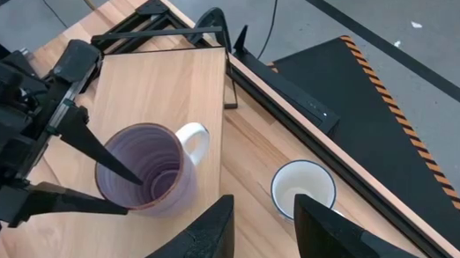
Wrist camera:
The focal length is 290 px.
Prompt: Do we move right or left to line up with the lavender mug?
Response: left

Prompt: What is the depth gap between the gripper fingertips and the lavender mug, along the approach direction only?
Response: 16.5 centimeters

